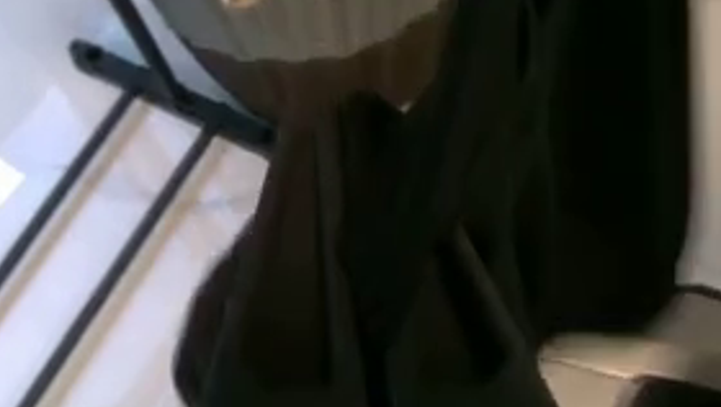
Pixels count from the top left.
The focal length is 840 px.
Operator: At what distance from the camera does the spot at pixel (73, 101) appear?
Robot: The camera is 124.7 cm from the spot at pixel (73, 101).
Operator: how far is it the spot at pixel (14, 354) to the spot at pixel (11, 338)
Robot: Estimated: 2.2 cm.
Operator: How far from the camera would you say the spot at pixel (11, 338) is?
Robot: I'd say 109.6 cm.
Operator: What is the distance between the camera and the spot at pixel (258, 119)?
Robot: 116.7 cm.
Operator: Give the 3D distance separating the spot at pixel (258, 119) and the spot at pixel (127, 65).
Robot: Around 23.4 cm, point to point.
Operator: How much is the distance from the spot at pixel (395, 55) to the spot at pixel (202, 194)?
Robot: I'd say 32.6 cm.
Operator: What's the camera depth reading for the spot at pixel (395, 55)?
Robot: That's 110.0 cm.
